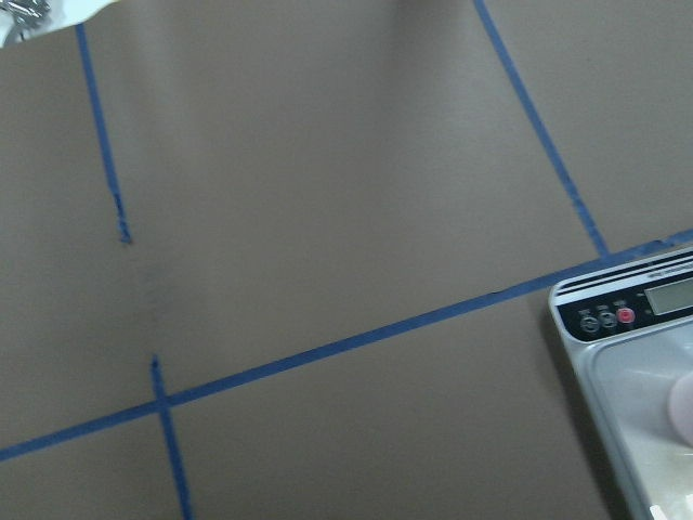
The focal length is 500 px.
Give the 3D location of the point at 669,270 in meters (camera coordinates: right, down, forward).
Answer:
(0.258, 0.006, 0.402)

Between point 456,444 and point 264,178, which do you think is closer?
point 456,444

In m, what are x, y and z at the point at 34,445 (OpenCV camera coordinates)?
(-0.264, 0.154, 0.423)

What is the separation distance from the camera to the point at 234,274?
0.448 meters

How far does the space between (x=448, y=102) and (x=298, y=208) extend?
17.5 cm

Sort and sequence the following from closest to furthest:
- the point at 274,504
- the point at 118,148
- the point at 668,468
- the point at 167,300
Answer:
the point at 668,468
the point at 274,504
the point at 167,300
the point at 118,148

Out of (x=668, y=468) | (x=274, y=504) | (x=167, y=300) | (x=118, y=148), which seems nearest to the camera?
(x=668, y=468)

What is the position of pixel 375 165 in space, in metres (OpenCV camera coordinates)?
(0.026, -0.090, 0.465)

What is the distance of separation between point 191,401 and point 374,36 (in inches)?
15.08

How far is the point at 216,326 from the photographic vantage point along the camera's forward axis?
437 millimetres

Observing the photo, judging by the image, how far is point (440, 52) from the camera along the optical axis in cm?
49.0

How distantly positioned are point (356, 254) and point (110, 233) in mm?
228

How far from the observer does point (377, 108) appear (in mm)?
479

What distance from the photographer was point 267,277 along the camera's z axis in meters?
0.445

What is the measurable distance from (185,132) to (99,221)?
0.381 feet

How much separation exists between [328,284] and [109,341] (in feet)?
0.648

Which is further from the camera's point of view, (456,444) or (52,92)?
(52,92)

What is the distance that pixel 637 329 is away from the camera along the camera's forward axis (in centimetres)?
39.0

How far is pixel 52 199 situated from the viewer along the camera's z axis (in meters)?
0.476

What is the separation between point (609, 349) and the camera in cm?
37.9

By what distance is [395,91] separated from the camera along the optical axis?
48.2 cm

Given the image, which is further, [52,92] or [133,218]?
[52,92]

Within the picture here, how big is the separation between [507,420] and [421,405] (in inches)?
2.70
